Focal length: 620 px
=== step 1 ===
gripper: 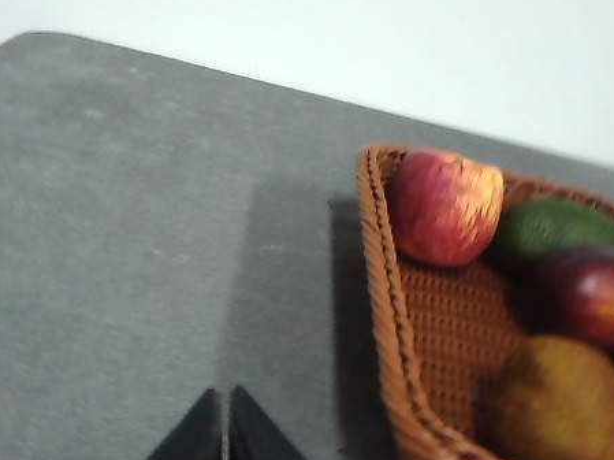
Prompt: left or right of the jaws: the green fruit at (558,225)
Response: right

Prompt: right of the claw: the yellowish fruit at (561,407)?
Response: yes

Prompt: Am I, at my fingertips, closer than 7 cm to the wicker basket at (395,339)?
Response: no

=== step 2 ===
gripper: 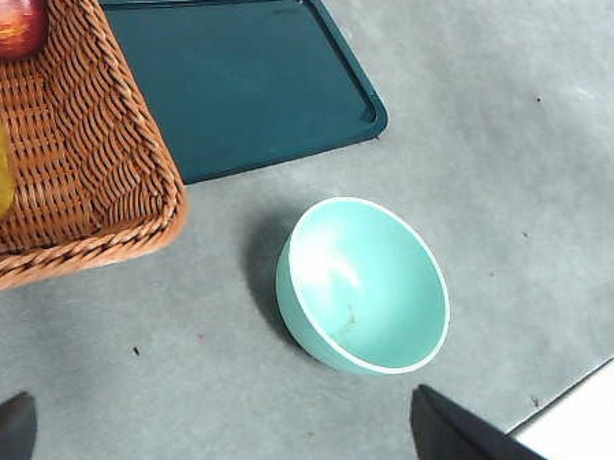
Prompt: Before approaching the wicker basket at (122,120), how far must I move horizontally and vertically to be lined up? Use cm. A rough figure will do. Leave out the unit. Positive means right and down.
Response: -6, -2

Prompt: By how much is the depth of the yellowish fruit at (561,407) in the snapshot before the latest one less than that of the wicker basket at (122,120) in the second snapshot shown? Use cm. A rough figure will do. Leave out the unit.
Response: 12

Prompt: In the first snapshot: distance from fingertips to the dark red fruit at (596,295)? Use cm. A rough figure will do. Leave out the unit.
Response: 29

